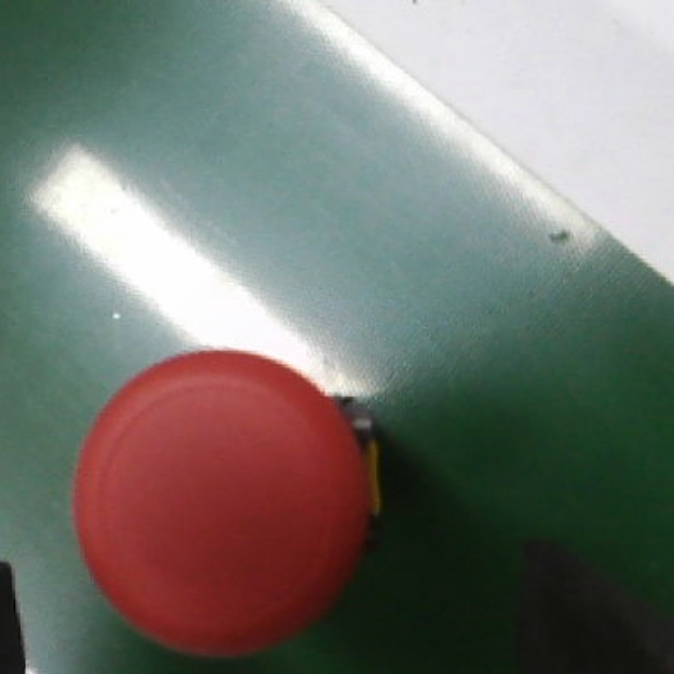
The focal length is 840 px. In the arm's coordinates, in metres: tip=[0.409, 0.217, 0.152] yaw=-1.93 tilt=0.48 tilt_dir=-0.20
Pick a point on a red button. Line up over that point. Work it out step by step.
Red button: at (222, 494)
Where the gripper would land: (281, 618)
Offset right in the picture ≈ -0.004 m
Offset up in the picture ≈ 0.018 m
Picture right, in the arm's axes = (cos(yaw), sin(yaw)) = (cos(-1.93), sin(-1.93)) = (-0.352, -0.936)
Picture up, in the arm's axes = (-sin(yaw), cos(yaw)) = (0.936, -0.352)
Move = offset right · picture right + offset up · picture up = -0.004 · (-0.352, -0.936) + 0.018 · (0.936, -0.352) = (0.018, -0.003) m
Goal = tip + move = (0.409, 0.217) + (0.018, -0.003) = (0.427, 0.214) m
Distance to move = √(0.018² + (-0.003)²) = 0.018 m
Lined up before the move (within 0.02 m)? 0.018 < 0.02, so yes
